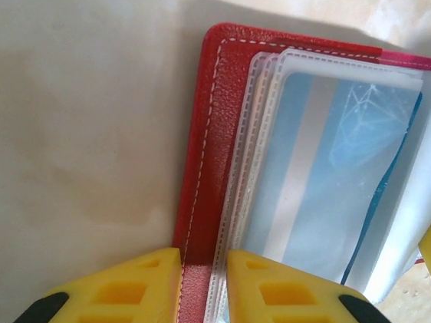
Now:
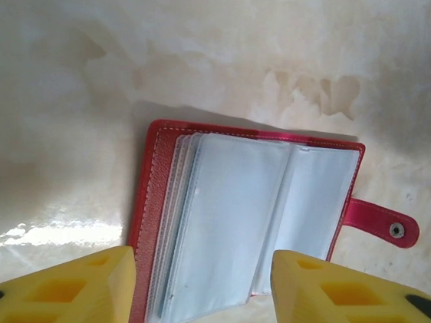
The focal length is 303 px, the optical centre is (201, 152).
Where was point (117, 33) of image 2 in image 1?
out of view
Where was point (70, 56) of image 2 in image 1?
out of view
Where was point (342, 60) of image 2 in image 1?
out of view
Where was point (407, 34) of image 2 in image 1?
out of view
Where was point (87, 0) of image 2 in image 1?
out of view
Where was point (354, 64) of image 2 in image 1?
out of view
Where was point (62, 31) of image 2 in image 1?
out of view
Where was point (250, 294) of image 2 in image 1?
hidden
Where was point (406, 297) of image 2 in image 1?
on the gripper
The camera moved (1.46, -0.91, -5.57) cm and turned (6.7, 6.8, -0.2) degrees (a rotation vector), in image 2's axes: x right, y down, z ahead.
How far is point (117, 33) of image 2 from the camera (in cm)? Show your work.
Match in image 1: out of view, so can't triangulate
Depth: about 10.9 cm
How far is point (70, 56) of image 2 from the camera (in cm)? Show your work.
Match in image 1: out of view, so can't triangulate
Depth: about 10.3 cm
